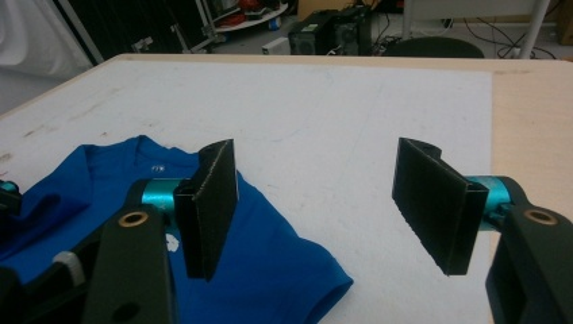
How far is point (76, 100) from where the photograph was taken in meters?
0.572

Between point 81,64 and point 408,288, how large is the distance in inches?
85.97

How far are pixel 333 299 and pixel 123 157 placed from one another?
1.027 ft

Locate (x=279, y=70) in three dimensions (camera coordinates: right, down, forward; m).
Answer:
(-0.012, -0.152, 0.491)

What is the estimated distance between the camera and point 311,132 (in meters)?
0.342

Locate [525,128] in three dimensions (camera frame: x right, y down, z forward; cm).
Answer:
(25.1, -3.4, 30.6)

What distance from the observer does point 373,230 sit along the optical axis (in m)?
0.232

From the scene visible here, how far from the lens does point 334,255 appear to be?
0.728 ft

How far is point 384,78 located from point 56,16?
197.2 cm

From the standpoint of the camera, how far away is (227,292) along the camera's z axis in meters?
0.208

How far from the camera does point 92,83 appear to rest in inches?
25.10

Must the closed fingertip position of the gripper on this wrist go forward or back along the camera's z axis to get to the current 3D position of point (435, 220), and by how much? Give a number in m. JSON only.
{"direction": "back", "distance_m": 0.031}

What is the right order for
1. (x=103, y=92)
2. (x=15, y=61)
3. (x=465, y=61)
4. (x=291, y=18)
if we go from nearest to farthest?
1. (x=465, y=61)
2. (x=103, y=92)
3. (x=15, y=61)
4. (x=291, y=18)

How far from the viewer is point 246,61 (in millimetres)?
552

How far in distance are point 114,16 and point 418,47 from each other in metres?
1.789

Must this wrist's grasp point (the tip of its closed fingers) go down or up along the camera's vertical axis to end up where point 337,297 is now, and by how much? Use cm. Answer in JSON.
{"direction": "down", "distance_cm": 8.2}

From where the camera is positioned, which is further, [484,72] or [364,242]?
[484,72]

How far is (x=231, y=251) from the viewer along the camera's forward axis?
0.235 metres

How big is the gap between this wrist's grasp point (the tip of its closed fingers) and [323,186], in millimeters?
167

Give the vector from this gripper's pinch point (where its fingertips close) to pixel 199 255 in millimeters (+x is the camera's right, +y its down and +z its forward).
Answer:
(-31, 18, -37)

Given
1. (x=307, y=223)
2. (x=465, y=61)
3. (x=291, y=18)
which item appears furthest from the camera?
(x=291, y=18)

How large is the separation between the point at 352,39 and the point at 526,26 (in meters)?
1.120

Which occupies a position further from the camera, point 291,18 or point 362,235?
point 291,18

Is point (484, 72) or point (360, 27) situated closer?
point (484, 72)

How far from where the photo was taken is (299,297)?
18.5cm

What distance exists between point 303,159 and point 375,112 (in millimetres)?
111

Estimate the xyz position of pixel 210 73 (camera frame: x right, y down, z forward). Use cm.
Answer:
(-14.0, -16.2, 54.0)
